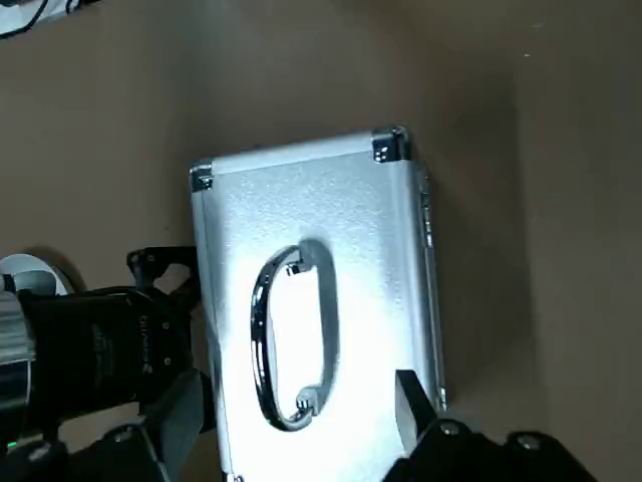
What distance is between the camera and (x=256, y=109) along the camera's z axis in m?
0.422

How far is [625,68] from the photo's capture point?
0.320 m

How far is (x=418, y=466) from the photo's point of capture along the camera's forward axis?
0.079 meters

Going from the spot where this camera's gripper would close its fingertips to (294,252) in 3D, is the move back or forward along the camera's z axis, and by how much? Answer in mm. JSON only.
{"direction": "forward", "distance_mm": 82}

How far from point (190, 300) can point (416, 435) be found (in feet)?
0.794

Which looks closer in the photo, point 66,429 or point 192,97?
point 192,97

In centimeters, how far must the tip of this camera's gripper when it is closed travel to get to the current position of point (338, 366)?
9.7

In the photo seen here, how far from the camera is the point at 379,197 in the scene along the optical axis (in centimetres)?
23.3

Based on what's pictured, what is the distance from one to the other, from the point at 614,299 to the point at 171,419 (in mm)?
367

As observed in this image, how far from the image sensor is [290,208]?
25.0 centimetres

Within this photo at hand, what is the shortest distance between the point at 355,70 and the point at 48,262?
458mm

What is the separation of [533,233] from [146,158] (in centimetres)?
43.0

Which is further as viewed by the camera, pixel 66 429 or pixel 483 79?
pixel 66 429

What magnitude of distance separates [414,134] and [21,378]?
348 mm

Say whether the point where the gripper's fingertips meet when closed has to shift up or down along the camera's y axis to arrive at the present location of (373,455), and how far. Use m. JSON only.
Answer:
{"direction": "down", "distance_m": 0.079}

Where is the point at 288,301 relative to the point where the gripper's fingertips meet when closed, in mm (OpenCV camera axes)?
(-14, -16, 97)

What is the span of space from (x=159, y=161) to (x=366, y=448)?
15.18 inches

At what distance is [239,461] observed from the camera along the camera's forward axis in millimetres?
261

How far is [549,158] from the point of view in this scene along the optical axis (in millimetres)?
340

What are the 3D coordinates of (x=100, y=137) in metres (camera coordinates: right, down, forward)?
(-0.280, -0.134, 0.488)

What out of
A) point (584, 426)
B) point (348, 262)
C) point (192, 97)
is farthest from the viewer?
point (192, 97)

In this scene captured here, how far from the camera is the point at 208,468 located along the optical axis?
45.4cm

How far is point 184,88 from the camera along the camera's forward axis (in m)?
0.448

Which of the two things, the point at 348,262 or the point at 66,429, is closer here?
the point at 348,262

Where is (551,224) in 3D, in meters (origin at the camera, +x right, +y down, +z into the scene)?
(0.203, -0.016, 0.342)

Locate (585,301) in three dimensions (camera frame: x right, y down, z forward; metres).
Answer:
(0.231, 0.052, 0.338)

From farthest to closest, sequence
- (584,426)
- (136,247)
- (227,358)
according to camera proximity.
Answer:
1. (136,247)
2. (584,426)
3. (227,358)
